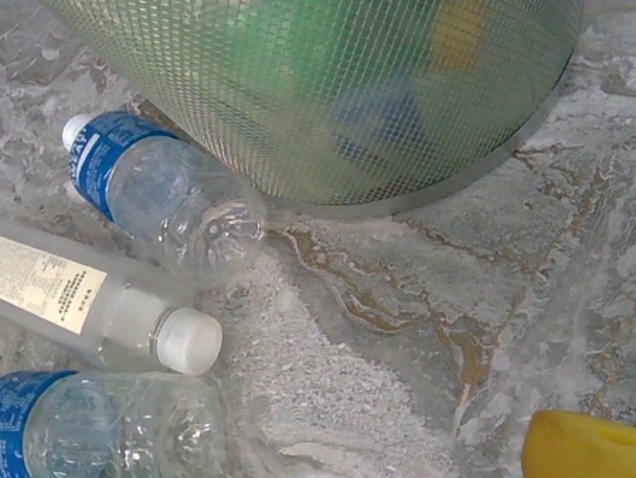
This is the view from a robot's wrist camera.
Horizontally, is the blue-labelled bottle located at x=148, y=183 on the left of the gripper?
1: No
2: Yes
2: Yes
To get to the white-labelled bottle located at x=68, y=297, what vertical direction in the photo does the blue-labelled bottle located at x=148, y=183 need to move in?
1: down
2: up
1: down
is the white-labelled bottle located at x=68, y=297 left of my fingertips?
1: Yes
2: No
1: Yes
